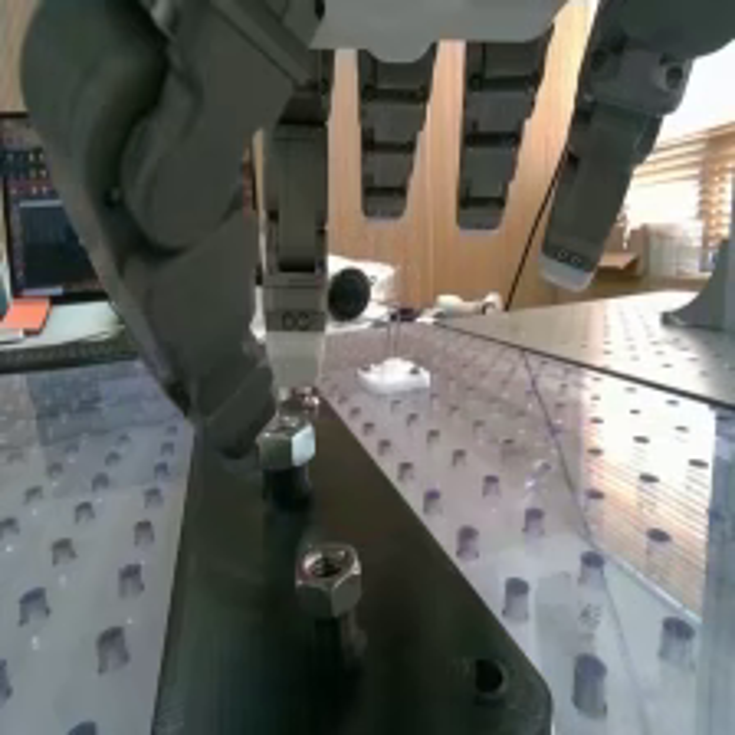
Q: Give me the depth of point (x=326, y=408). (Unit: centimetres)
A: 24
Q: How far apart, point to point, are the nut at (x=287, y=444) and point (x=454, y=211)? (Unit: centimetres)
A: 300
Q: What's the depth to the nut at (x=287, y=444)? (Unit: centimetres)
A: 15
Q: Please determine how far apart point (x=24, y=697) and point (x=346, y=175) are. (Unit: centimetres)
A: 273
